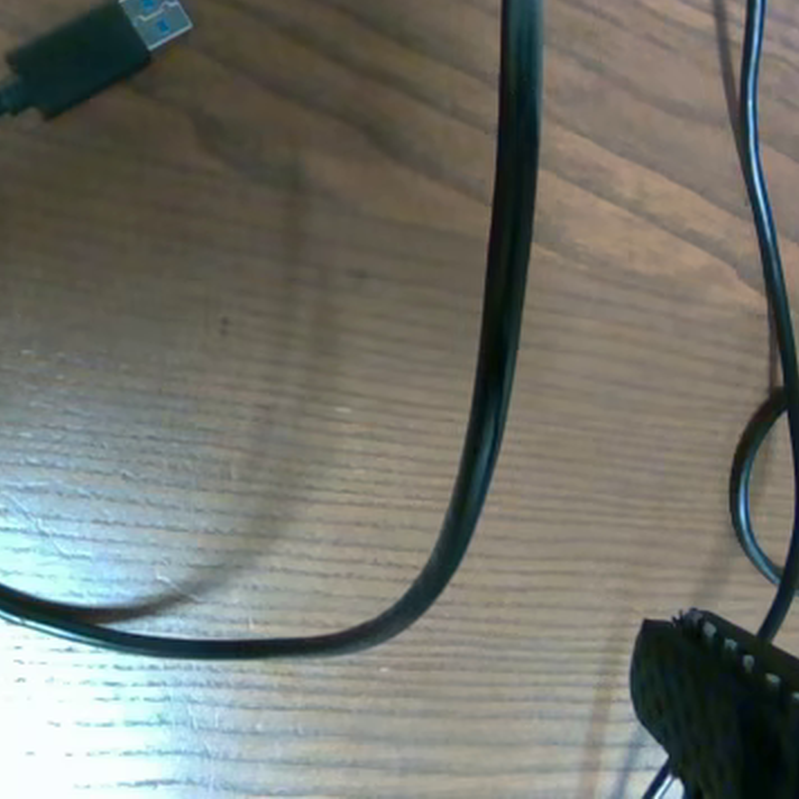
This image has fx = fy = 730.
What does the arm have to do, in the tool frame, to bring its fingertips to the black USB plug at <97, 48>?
left by 0.046 m, up by 0.071 m, forward by 0.105 m
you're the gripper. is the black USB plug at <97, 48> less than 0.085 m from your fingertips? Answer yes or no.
no
